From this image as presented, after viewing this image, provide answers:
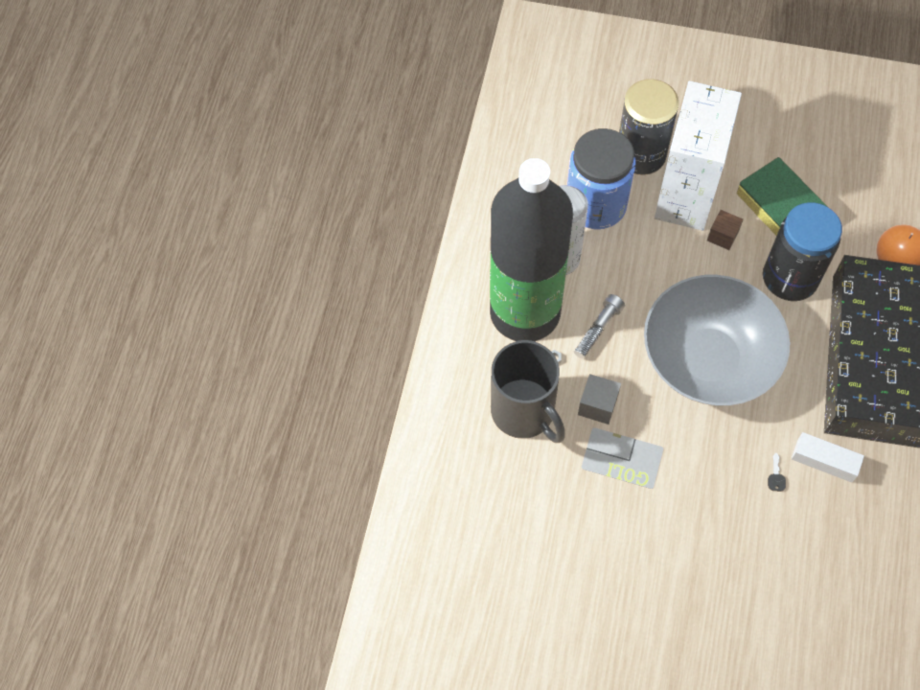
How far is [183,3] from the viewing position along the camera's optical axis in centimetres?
278.7

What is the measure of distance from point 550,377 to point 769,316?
277 mm

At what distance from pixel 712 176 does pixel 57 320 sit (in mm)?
1451

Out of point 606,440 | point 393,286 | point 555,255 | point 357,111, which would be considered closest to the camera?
point 555,255

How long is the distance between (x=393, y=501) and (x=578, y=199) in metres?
0.41

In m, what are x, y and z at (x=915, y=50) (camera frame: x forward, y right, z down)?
(2.703, 0.966, -0.625)

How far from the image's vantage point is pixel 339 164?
2603 millimetres

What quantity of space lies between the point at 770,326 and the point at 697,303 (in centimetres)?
9.1

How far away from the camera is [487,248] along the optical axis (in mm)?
1603

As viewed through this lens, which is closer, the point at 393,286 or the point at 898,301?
the point at 898,301

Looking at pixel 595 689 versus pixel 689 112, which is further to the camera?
pixel 689 112

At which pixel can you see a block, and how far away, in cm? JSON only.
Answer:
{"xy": [827, 457], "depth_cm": 145.3}

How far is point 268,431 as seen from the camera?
2.36 metres

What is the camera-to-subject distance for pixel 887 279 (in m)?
1.51

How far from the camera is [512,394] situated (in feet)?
4.97

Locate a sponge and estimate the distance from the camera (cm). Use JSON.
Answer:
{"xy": [774, 193], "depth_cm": 159.9}

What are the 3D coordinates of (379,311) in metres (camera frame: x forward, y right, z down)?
(2.458, -0.156, -0.064)

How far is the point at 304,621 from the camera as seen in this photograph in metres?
2.21

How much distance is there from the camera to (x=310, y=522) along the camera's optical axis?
2.28m
